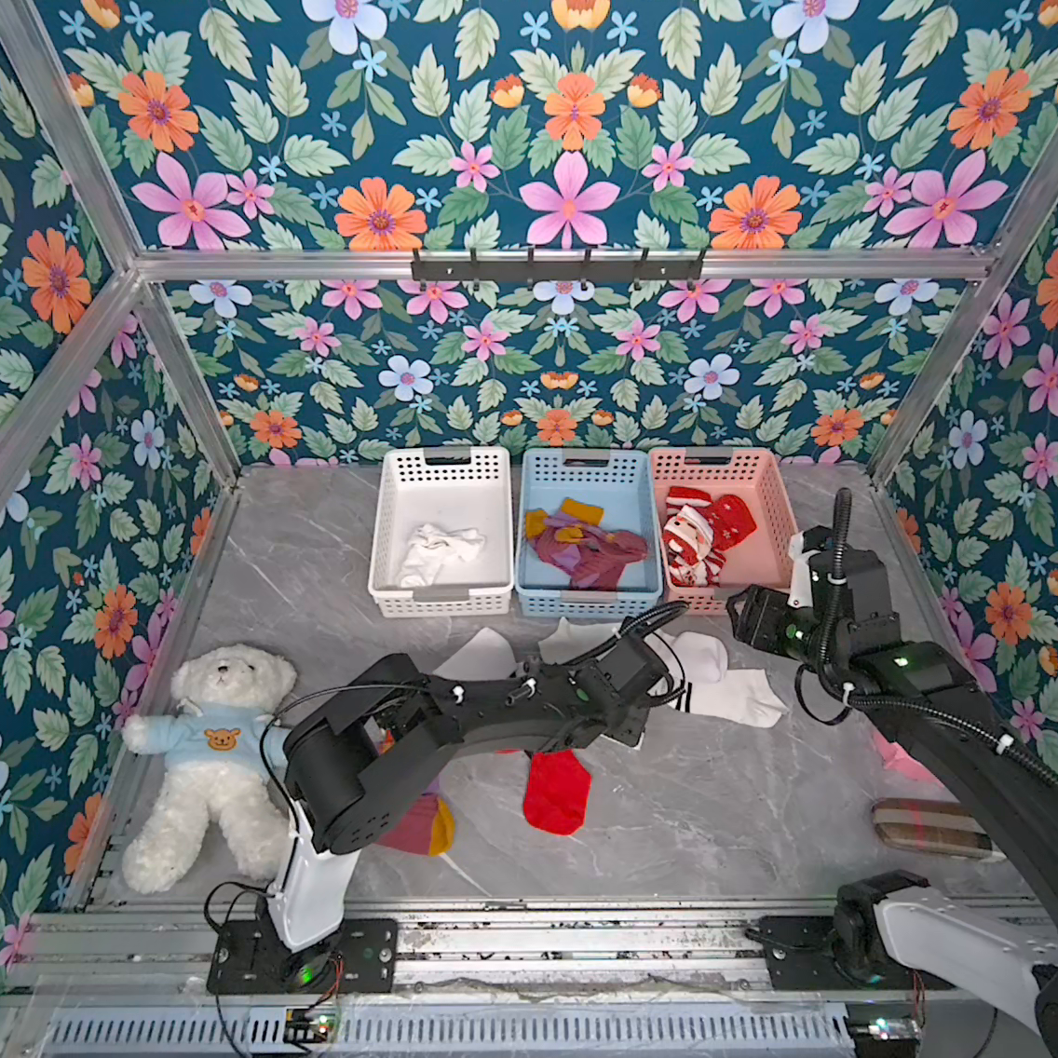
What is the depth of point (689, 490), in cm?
117.4
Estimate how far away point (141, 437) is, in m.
1.013
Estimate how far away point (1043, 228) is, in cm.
88.7
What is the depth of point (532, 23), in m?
0.740
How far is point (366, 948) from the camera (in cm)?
75.3
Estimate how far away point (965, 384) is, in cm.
104.7
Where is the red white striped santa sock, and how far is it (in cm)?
(693, 558), 100.8 cm
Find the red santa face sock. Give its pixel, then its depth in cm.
(732, 521), 113.6 cm
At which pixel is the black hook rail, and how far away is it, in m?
(474, 272), 0.934 m
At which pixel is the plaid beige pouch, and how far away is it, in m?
(901, 823), 0.809 m
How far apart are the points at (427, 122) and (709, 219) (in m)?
0.383
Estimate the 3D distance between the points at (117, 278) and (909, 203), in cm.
106.6
